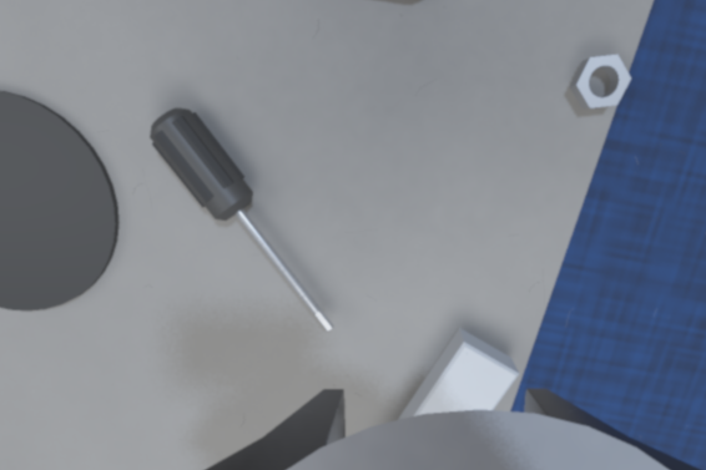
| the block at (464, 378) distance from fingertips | 10 centimetres |
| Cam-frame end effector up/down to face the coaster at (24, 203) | Up |
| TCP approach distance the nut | 10 centimetres |
